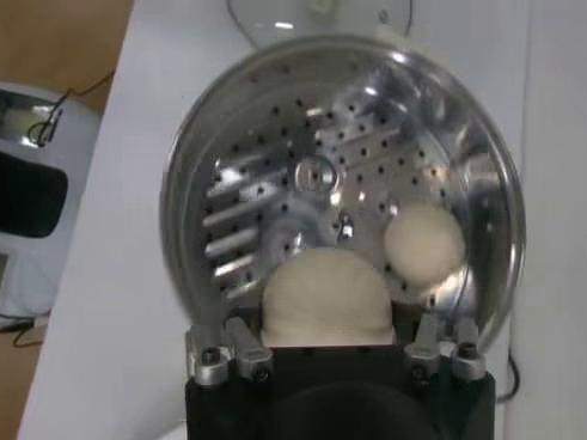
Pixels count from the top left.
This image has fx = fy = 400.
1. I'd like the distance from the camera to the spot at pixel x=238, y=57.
about 0.557 m
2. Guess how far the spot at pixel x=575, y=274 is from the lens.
about 0.568 m
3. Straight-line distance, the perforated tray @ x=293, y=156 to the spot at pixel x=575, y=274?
about 0.490 m
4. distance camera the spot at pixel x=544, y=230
about 0.568 m
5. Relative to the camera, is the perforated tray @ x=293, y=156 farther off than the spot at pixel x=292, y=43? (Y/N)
Y
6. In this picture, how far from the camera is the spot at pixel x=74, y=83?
about 1.262 m
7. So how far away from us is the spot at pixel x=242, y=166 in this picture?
about 0.375 m
